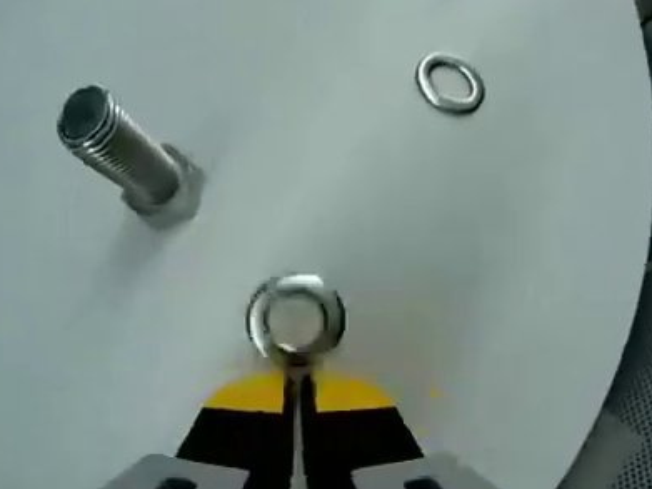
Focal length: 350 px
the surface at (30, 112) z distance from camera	14 cm.
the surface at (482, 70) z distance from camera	16 cm.
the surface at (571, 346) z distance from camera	14 cm.
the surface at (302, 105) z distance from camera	14 cm.
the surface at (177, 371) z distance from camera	12 cm.
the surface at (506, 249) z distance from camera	14 cm.
